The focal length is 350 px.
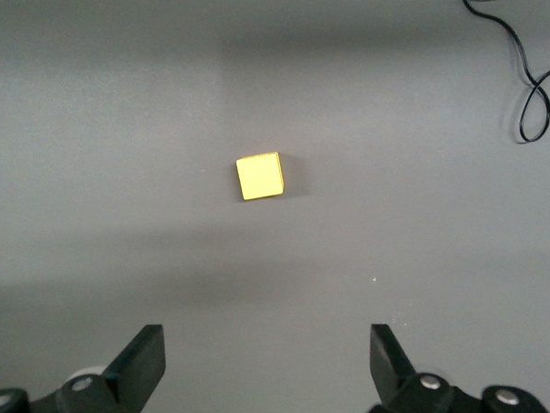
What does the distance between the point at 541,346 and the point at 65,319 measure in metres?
0.718

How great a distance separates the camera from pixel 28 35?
0.461 meters

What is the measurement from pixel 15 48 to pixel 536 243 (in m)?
0.749

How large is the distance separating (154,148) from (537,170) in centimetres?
51.9

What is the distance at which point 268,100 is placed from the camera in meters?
0.462

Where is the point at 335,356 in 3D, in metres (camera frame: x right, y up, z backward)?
(0.091, -0.227, -0.526)

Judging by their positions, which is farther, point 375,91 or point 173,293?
point 173,293

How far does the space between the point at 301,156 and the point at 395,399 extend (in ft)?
1.296

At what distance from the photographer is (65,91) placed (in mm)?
472

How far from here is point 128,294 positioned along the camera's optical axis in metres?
0.522

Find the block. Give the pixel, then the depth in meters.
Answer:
(260, 176), 0.432 meters

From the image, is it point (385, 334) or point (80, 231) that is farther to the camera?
point (80, 231)

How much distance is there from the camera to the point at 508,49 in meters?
0.437

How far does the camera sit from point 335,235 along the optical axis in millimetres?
491

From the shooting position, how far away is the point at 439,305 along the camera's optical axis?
0.503 meters

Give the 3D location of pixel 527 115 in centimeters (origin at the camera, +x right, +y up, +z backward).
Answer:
(33.0, 12.0, -45.0)

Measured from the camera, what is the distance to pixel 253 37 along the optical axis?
44.9 centimetres

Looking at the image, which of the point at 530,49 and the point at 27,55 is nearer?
the point at 530,49
